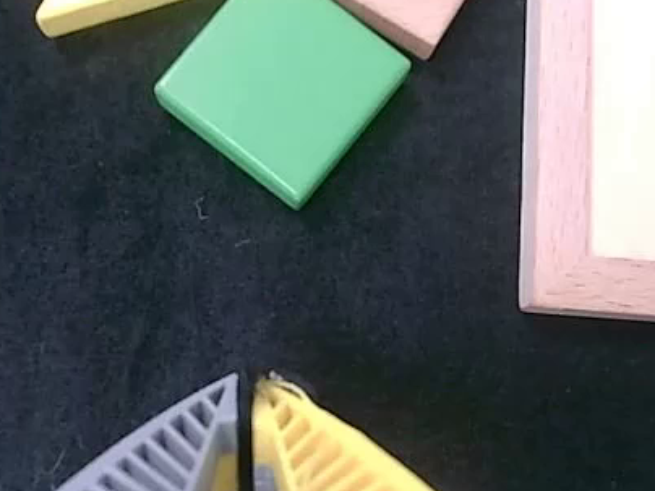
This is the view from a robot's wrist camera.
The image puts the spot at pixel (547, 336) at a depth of 14.1 cm.
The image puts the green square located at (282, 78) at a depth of 13.7 cm.
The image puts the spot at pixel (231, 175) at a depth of 14.2 cm.
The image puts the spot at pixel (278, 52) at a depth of 13.8 cm.
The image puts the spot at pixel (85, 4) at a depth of 13.8 cm.
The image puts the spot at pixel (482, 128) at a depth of 14.8 cm.
